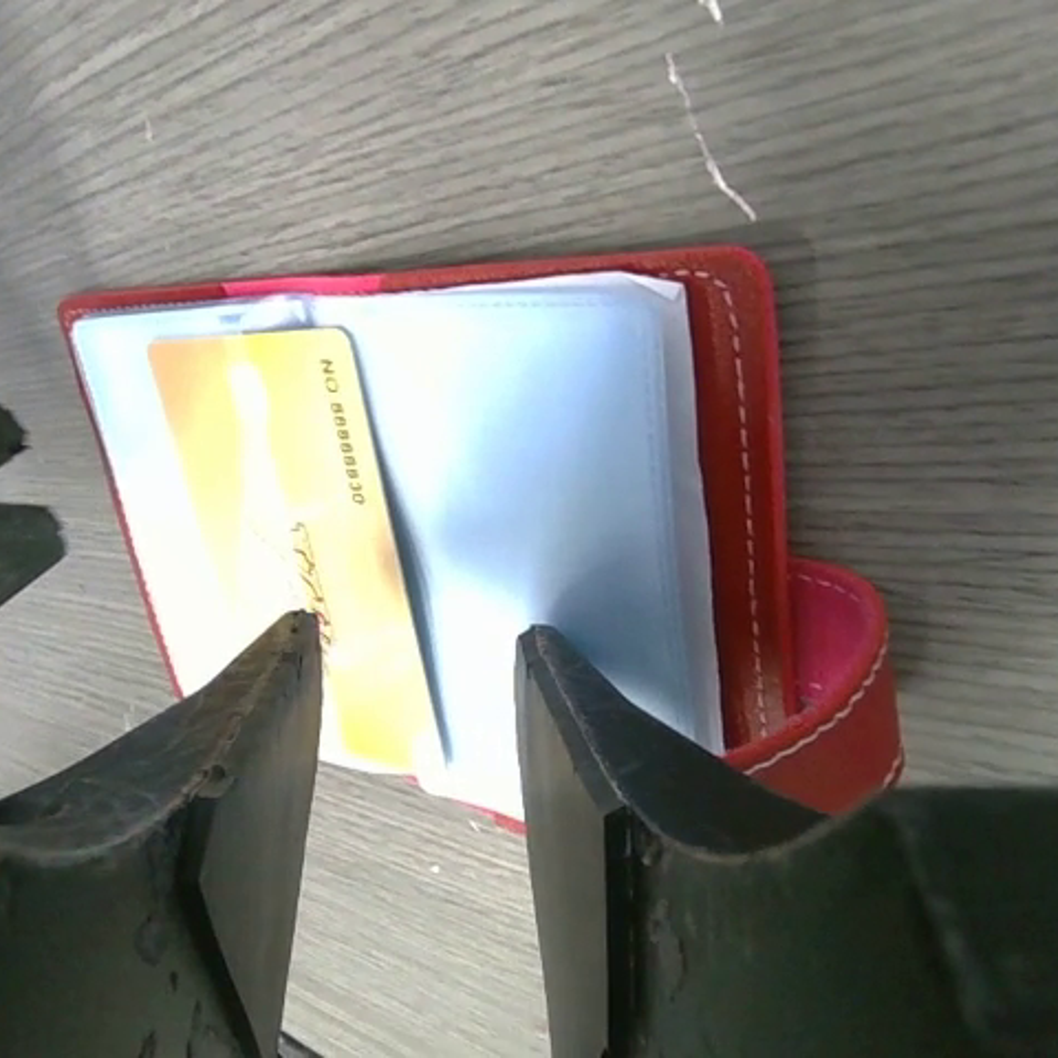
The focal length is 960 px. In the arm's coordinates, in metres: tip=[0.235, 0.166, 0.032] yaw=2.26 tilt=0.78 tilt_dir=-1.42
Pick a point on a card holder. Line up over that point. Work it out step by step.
Card holder: at (796, 622)
Where the gripper would land: (463, 607)
Error right in the picture ≈ 0.050 m
Error up in the picture ≈ 0.016 m
Picture right, in the arm's axes = (cos(yaw), sin(yaw)) = (cos(2.26), sin(2.26)) = (-0.636, 0.772)
Picture up, in the arm's axes = (-sin(yaw), cos(yaw)) = (-0.772, -0.636)
Move = error right · picture right + error up · picture up = 0.050 · (-0.636, 0.772) + 0.016 · (-0.772, -0.636) = (-0.044, 0.028) m
Goal = tip + move = (0.235, 0.166) + (-0.044, 0.028) = (0.191, 0.194) m
Length of the move = √((-0.044)² + 0.028²) = 0.052 m
Lined up to begin with (within 0.02 m)? 0.052 ≥ 0.02, so no
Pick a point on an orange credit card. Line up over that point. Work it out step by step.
Orange credit card: at (256, 391)
Where the gripper would land: (463, 607)
Error right in the picture ≈ -0.045 m
Error up in the picture ≈ 0.027 m
Picture right, in the arm's axes = (cos(yaw), sin(yaw)) = (cos(2.26), sin(2.26)) = (-0.636, 0.772)
Picture up, in the arm's axes = (-sin(yaw), cos(yaw)) = (-0.772, -0.636)
Move = error right · picture right + error up · picture up = -0.045 · (-0.636, 0.772) + 0.027 · (-0.772, -0.636) = (0.008, -0.052) m
Goal = tip + move = (0.235, 0.166) + (0.008, -0.052) = (0.243, 0.114) m
Length of the move = √(0.008² + (-0.052)²) = 0.053 m
Lined up to begin with (within 0.02 m)? 0.053 ≥ 0.02, so no
